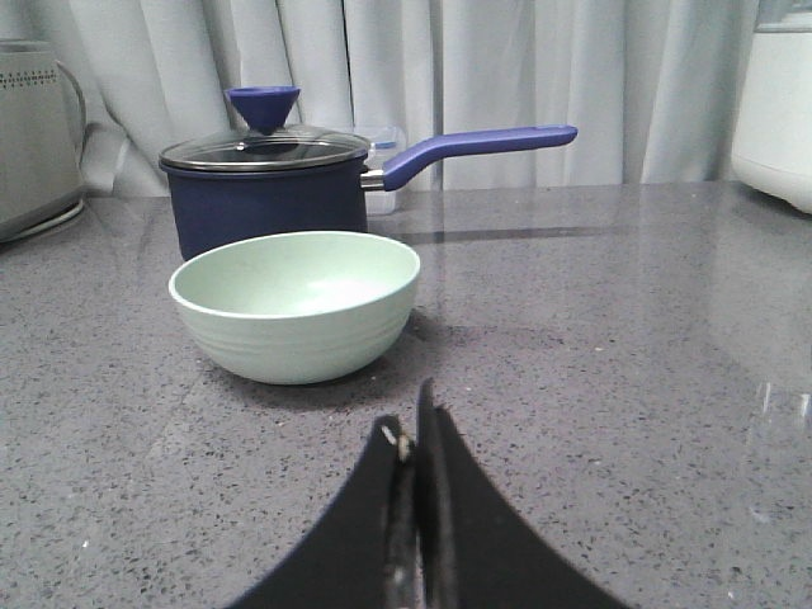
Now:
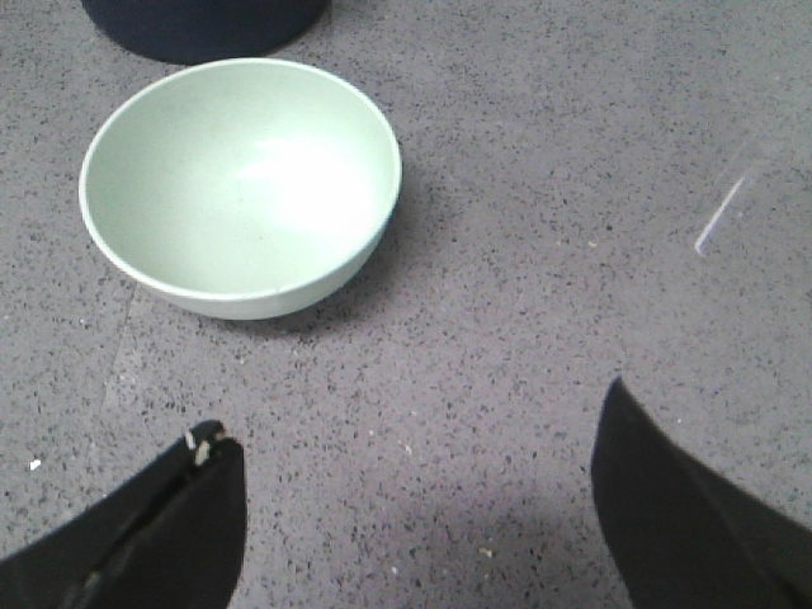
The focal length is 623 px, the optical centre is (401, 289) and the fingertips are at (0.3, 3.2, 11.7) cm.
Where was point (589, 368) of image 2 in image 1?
[613, 418]
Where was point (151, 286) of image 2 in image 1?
[221, 320]
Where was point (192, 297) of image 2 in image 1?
[255, 318]
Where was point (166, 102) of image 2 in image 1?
[239, 258]
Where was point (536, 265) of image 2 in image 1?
[550, 362]
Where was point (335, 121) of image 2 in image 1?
[370, 269]
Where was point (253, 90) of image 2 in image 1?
[307, 255]
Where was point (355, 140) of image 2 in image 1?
[385, 275]
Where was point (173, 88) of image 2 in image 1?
[244, 249]
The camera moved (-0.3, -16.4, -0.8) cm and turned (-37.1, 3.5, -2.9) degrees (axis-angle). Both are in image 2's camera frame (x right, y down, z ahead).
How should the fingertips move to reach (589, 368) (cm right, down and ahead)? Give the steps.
Same point in image 1: (613, 418)
Lens distortion: small
Corrected for the turn = (613, 418) rotated by (37.1, -3.5, 2.9) degrees = (589, 6)
Disparity in y = 6 - 368 = -362 px
Pixels from centre = 6 - 289 = -283 px
Depth = (focal length * move down - pixels from centre * move ahead) / disparity = (623 * (-16.4) - (-283) * (-0.8)) / (-362) = (-10217.2 - 226.4) / (-362) = -10443.6 / (-362) = 28.8 cm
Right of the camera = (x - centre x) * depth / focal length = (589 - 401) * 28.8 / 623 = 8.7 cm
Down from the camera = (y - centre y) * depth / focal length = (368 - 289) * 28.8 / 623 = 3.7 cm
Offset = (right, down, depth) - fingertips = (8.7, 3.7, 28.8) - (0.3, 3.2, 11.7) = (8.4, 0.5, 17.1) cm
Is that point where the fingertips would close? no
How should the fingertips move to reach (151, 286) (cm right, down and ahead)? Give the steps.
Same point in image 1: (221, 320)
Lens distortion: small
Corrected for the turn = (221, 320) rotated by (37.1, -3.5, 2.9) degrees = (144, -154)
Disparity in y = -154 - 286 = -440 px
Pixels from centre = -154 - 289 = -443 px
Depth = (focal length * move down - pixels from centre * move ahead) / disparity = (623 * (-16.4) - (-443) * (-0.8)) / (-440) = (-10217.2 - 354.4) / (-440) = -10571.6 / (-440) = 24.0 cm
Right of the camera = (x - centre x) * depth / focal length = (151 - 401) * 24.0 / 623 = -9.6 cm
Down from the camera = (y - centre y) * depth / focal length = (286 - 289) * 24.0 / 623 = -0.1 cm
Offset = (right, down, depth) - fingertips = (-9.6, -0.1, 24.0) - (0.3, 3.2, 11.7) = (-9.9, -3.3, 12.3) cm
Is that point where the fingertips would close? no
